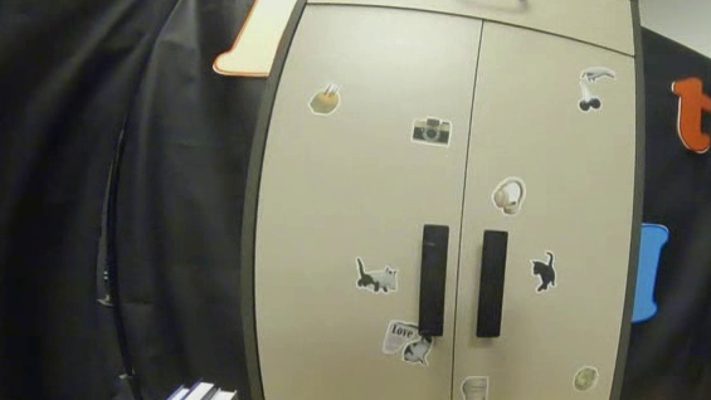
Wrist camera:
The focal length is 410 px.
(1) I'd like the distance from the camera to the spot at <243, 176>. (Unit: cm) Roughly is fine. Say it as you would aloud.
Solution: Eighty-three centimetres.
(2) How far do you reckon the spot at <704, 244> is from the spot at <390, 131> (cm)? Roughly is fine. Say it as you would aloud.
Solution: Ninety centimetres.
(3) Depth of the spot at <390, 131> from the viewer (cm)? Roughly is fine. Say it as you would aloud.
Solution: Forty-seven centimetres.
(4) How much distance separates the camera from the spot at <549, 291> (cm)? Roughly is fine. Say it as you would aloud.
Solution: Forty-three centimetres.
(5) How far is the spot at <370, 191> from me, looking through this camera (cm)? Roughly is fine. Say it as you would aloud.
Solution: Forty-seven centimetres.
